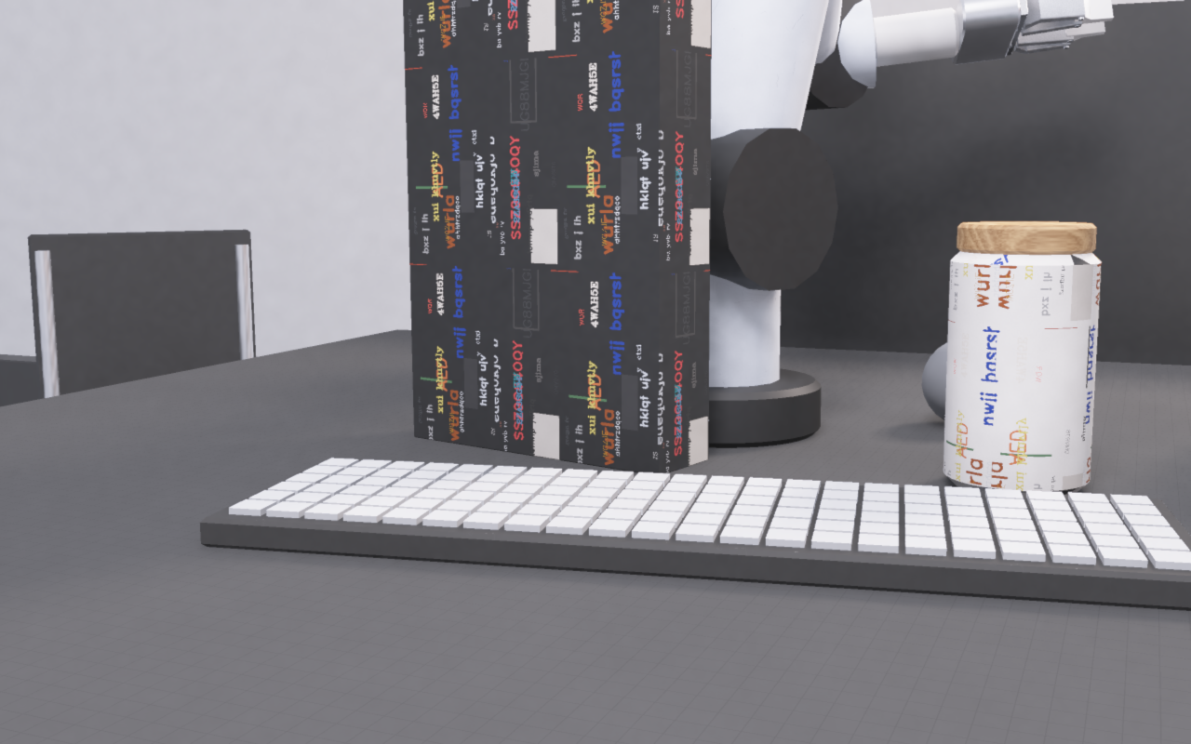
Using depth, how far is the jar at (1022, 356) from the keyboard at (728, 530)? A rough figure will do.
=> 0.21 metres.
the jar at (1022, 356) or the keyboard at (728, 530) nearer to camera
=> The keyboard.
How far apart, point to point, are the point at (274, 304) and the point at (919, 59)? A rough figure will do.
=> 3.75 metres.
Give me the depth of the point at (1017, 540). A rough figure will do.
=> 0.53 metres.
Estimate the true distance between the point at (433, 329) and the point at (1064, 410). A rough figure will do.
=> 0.38 metres.
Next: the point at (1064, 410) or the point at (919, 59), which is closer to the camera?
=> The point at (1064, 410).
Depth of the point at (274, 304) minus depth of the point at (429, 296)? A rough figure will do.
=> 3.77 metres.
